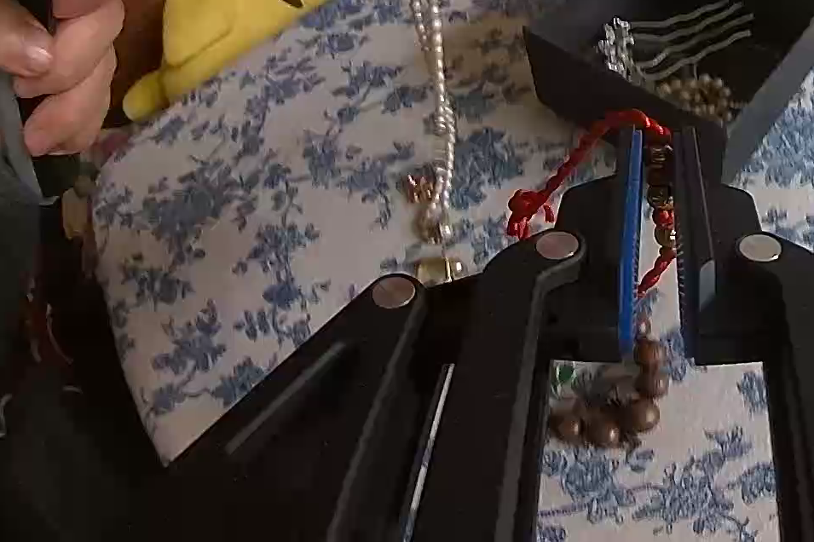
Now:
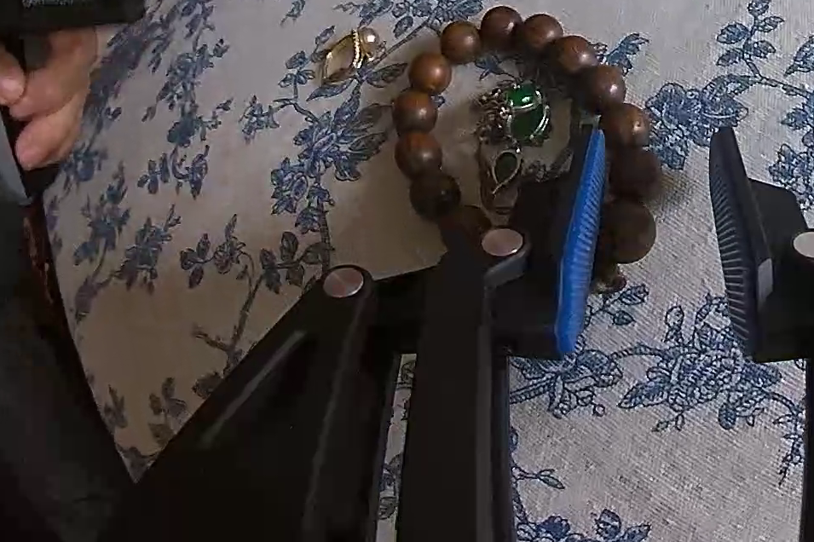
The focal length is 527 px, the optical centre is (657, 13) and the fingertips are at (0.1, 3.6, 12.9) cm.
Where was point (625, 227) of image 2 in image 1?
[644, 418]
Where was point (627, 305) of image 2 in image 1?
[641, 461]
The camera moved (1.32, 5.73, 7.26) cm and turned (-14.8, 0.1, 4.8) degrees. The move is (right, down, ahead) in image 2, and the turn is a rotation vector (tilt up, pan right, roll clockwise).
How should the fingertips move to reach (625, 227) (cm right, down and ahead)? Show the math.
In image 1: (644, 418)
Lens distortion: too large to triangulate
Estimated depth ≈ 11.4 cm
Right of the camera ≈ -0.7 cm
Down from the camera ≈ 4.9 cm
Offset = (right, down, depth) - fingertips = (-0.7, 4.9, 11.4) - (0.1, 3.6, 12.9) = (-0.8, 1.3, -1.5) cm
If I closed now, would that point be between the fingertips? yes
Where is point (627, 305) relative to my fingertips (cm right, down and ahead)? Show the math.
In image 1: (641, 461)
Lens distortion: too large to triangulate
Estimated depth ≈ 11.1 cm
Right of the camera ≈ -0.7 cm
Down from the camera ≈ 6.9 cm
Offset = (right, down, depth) - fingertips = (-0.7, 6.9, 11.1) - (0.1, 3.6, 12.9) = (-0.8, 3.3, -1.8) cm
If I closed now, would that point be between the fingertips? no
